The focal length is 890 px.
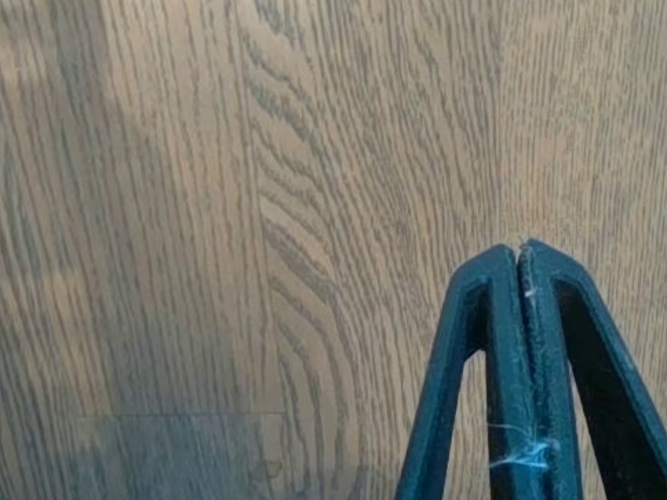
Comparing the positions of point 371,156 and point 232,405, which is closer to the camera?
point 371,156

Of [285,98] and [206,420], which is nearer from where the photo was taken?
[285,98]

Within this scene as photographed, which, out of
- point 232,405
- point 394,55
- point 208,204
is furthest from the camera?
point 232,405

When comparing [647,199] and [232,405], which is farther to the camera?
[232,405]

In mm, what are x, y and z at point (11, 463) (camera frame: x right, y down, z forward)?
(-193, 131, 558)

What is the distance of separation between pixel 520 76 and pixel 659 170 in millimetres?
86

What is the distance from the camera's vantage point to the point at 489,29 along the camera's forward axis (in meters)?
0.430

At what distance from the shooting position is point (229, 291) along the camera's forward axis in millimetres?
498

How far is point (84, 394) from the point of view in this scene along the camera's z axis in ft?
1.750

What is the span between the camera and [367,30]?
0.439m

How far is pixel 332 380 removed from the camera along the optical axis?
508 mm

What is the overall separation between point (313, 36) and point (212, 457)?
255 mm

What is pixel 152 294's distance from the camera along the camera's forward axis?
505 mm

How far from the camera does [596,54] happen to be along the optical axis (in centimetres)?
42.6

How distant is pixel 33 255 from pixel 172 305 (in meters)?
0.078

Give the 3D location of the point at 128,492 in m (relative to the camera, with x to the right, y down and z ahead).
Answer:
(-0.124, 0.150, 0.554)

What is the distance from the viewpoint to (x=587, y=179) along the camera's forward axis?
44.7cm

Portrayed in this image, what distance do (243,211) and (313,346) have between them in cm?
8.5

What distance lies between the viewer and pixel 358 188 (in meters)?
0.467

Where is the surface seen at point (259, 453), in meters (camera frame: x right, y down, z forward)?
(-0.043, 0.123, 0.532)

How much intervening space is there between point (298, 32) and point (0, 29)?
0.146 m

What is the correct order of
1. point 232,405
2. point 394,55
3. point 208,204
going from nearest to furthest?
point 394,55, point 208,204, point 232,405

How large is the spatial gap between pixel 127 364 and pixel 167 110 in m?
0.151
